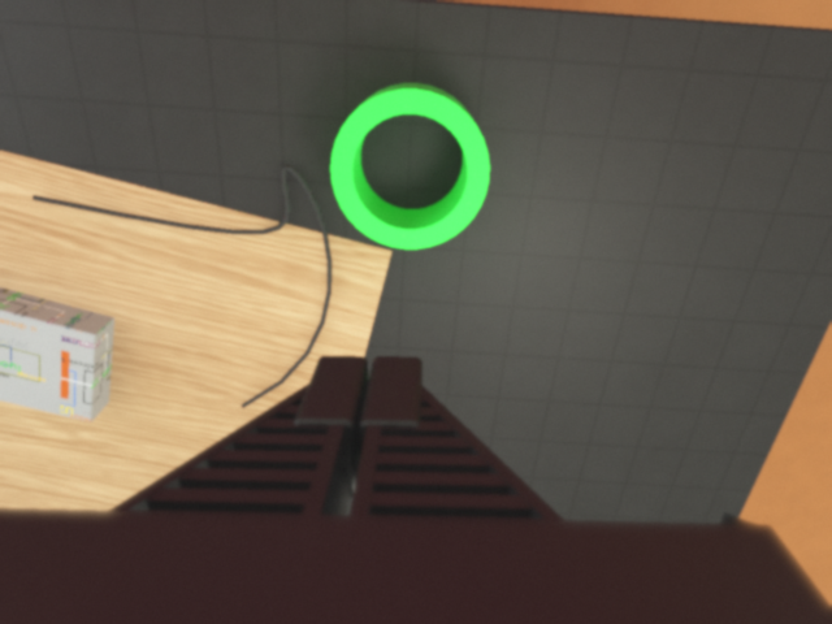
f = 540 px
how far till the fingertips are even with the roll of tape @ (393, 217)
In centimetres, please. Approx. 30.0 cm
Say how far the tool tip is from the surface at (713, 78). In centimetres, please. Approx. 38.8 cm
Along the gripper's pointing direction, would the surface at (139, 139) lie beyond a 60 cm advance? No
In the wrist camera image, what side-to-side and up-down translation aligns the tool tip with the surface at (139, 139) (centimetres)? 20.3 cm left, 0.8 cm up
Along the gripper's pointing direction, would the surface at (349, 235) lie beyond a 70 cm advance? No
